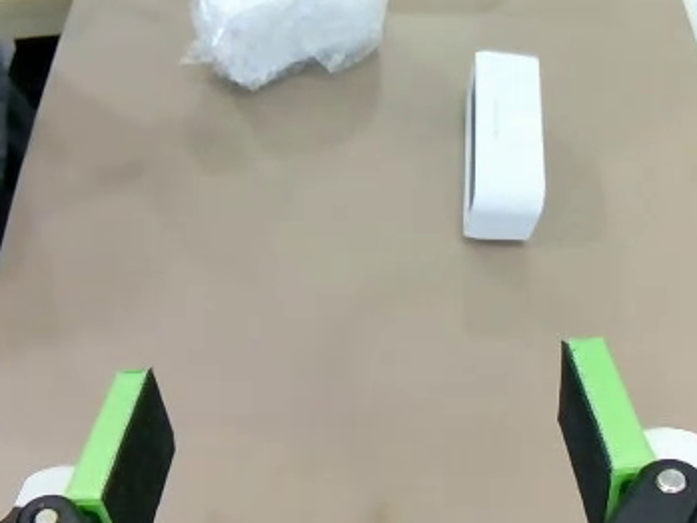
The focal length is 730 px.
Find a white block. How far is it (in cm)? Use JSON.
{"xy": [504, 178], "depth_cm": 47.7}
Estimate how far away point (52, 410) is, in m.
0.47
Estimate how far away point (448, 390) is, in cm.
47.4
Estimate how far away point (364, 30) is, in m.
0.58
